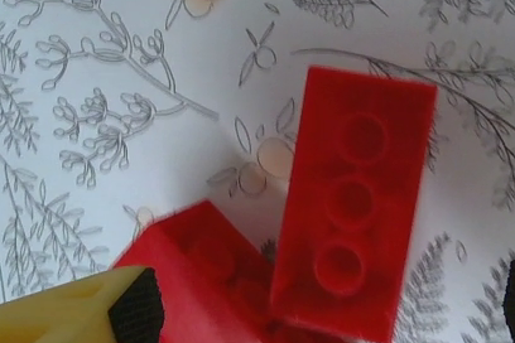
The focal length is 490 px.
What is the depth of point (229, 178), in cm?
15.0
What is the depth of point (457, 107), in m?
0.136
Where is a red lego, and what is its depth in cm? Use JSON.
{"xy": [354, 201], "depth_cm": 11.9}
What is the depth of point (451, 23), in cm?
13.7
